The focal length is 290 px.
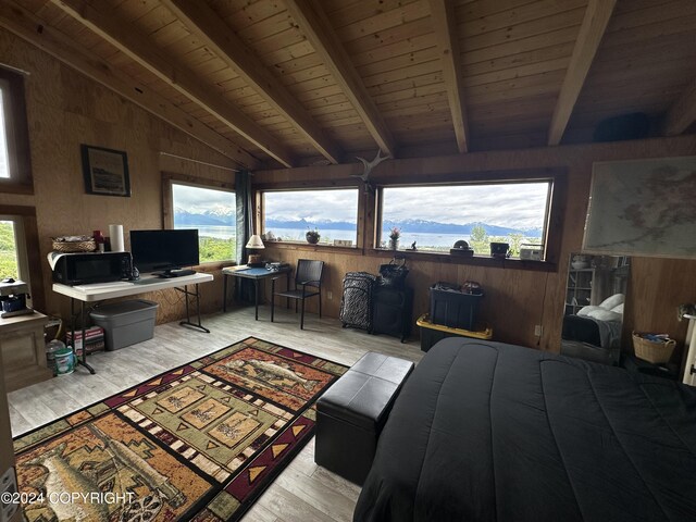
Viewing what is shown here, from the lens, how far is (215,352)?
301 centimetres

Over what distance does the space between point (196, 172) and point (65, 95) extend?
1.42 metres

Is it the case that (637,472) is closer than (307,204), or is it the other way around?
(637,472)

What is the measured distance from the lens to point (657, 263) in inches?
104

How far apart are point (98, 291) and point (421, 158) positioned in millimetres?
3509

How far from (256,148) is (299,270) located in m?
1.95

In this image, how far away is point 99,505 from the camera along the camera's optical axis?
4.64ft

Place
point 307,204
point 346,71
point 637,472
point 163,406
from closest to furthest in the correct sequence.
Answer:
point 637,472, point 163,406, point 346,71, point 307,204

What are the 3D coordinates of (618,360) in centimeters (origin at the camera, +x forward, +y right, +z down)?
(275, 254, 93)

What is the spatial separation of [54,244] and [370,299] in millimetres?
3180

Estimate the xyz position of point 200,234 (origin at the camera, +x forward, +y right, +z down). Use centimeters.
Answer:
(425, -213, -39)

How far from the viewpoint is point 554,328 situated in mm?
3055

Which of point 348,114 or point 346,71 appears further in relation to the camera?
point 348,114

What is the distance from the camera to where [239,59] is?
252 centimetres

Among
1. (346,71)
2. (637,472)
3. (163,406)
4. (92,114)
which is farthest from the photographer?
(92,114)

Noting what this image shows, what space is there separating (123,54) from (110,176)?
1206 mm

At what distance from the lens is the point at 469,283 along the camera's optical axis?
3273mm

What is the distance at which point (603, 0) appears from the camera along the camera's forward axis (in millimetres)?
1649

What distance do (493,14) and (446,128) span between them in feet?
4.07

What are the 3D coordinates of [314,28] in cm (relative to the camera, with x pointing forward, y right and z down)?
(214, -24, -169)

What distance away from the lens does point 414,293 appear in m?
3.69

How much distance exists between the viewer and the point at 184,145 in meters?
3.83

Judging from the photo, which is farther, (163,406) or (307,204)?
(307,204)
